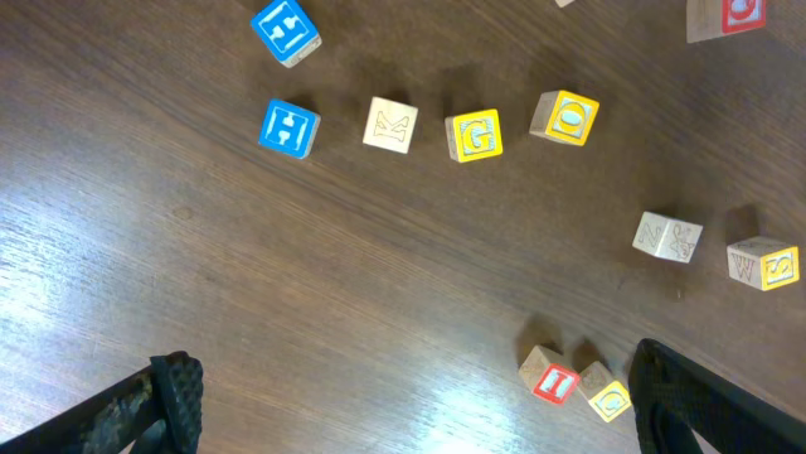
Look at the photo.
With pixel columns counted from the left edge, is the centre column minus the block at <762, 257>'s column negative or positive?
negative
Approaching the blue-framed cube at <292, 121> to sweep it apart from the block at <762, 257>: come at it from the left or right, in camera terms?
right
